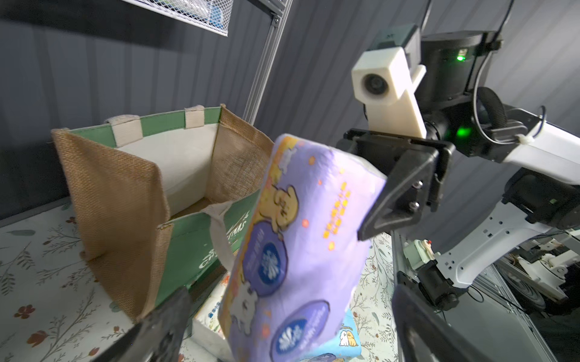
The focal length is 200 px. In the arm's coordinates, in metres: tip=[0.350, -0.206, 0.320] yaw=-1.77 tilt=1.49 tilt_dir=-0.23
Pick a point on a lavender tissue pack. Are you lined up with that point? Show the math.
Lavender tissue pack: pixel (301, 258)
Spot straight below the gripper: (269, 327)
Error right in the image: about 0.006 m
Error up in the image: about 0.017 m
Image right, in the arm's axes = (cos(yaw), sin(yaw)) = (cos(-1.77), sin(-1.77)) = (-0.198, -0.980)
Image up, in the arm's axes = (-sin(yaw), cos(yaw)) = (0.980, -0.198)
Move = error right * image right + error up * image up = 0.006 * (-0.198, -0.980) + 0.017 * (0.980, -0.198) = (0.015, -0.009) m
Goal = tip + move = (0.350, -0.206) + (0.015, -0.009) = (0.365, -0.215) m
Length of the move = sqrt(0.015^2 + (-0.009)^2) = 0.017 m
Lined up (within 0.02 m)? 0.017 < 0.02, so yes
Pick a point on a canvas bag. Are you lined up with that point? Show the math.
Canvas bag: pixel (125, 228)
Spot straight below the gripper: (269, 327)
Error right in the image: about -0.177 m
Error up in the image: about 0.158 m
Image right, in the arm's axes = (cos(yaw), sin(yaw)) = (cos(-1.77), sin(-1.77)) = (-0.198, -0.980)
Image up, in the arm's axes = (-sin(yaw), cos(yaw)) = (0.980, -0.198)
Move = error right * image right + error up * image up = -0.177 * (-0.198, -0.980) + 0.158 * (0.980, -0.198) = (0.190, 0.142) m
Goal = tip + move = (0.350, -0.206) + (0.190, 0.142) = (0.540, -0.064) m
Length of the move = sqrt(0.190^2 + 0.142^2) = 0.237 m
Lined up (within 0.02 m)? 0.237 >= 0.02, so no
